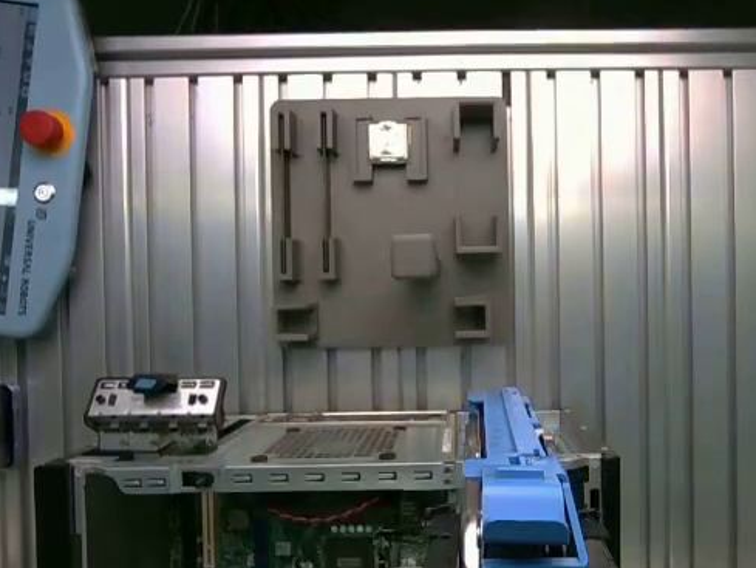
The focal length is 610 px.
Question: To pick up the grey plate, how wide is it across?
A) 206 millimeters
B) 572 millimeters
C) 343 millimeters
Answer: A) 206 millimeters

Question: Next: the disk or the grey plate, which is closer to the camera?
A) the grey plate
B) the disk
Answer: B) the disk

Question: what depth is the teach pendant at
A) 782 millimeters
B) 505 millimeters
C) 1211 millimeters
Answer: B) 505 millimeters

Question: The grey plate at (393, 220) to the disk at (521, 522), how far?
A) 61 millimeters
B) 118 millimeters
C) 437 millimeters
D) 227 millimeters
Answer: C) 437 millimeters

